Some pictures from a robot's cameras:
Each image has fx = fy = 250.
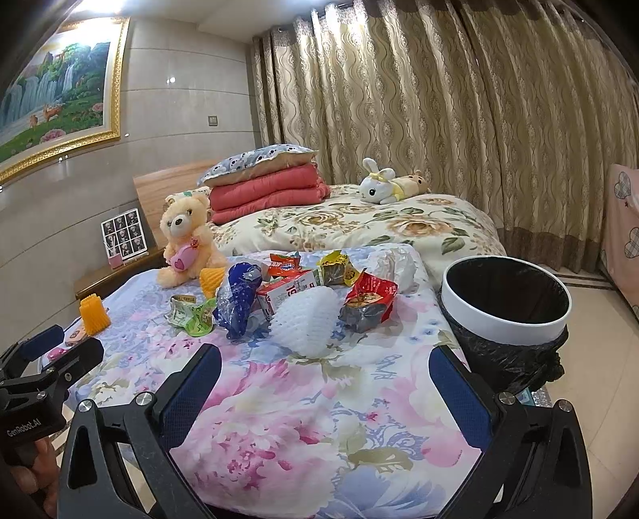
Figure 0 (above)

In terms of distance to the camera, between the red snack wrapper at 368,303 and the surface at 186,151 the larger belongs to the surface at 186,151.
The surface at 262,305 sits 326 millimeters from the camera.
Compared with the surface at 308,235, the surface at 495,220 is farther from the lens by 568 millimeters.
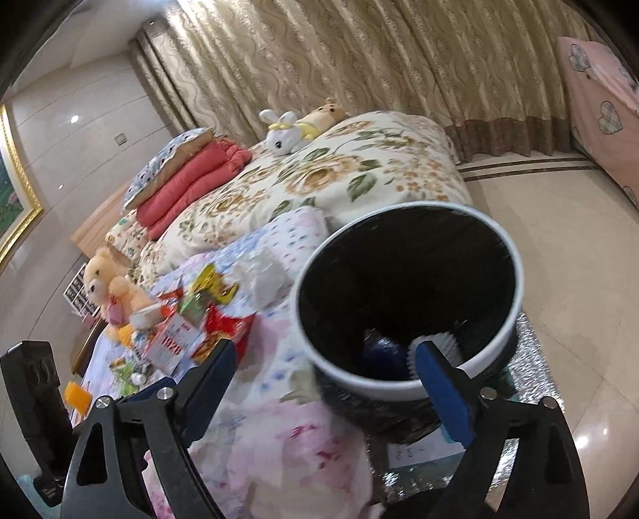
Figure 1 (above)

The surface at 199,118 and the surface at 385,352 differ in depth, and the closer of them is the surface at 385,352.
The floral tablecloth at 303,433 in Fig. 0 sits 163 millimeters from the camera.
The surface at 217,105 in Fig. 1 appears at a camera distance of 1416 millimeters.
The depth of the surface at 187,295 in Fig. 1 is 358 millimeters.
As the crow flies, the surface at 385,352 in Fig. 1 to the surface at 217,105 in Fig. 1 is 1863 millimeters.
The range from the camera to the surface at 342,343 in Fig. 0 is 269 millimeters.
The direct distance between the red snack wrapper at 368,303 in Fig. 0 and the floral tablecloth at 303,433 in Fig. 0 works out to 163 millimeters.
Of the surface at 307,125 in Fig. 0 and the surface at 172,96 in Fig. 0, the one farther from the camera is the surface at 307,125 in Fig. 0.
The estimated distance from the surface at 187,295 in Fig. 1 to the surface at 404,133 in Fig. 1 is 667 millimeters.
